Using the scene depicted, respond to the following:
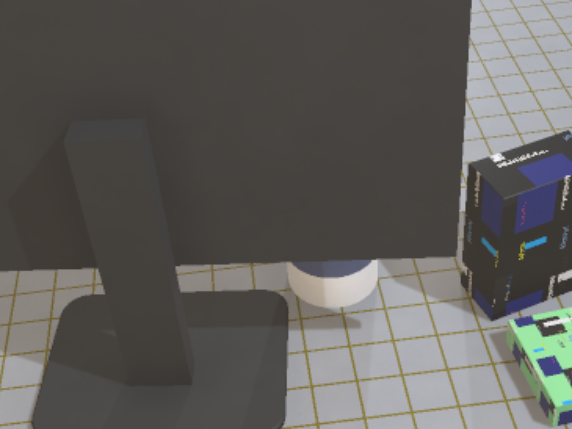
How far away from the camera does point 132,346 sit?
800mm

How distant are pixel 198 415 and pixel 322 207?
0.219 m

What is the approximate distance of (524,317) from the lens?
2.761 feet

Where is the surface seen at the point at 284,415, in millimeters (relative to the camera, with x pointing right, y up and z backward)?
(-2, -169, -803)

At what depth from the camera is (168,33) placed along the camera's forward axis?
24.72 inches

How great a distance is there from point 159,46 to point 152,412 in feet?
1.102

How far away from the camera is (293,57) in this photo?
2.094ft

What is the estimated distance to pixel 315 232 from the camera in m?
0.744

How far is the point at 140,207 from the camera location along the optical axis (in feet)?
2.284

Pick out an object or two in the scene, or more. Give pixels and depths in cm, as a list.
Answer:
- monitor (160,97): 66.3 cm
- box (530,223): 81.1 cm

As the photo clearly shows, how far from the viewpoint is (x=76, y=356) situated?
866 millimetres

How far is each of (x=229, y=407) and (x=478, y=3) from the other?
752 mm

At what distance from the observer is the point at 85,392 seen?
834mm

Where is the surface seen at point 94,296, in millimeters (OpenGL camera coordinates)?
(-187, -80, -921)

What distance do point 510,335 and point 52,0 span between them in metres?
0.487
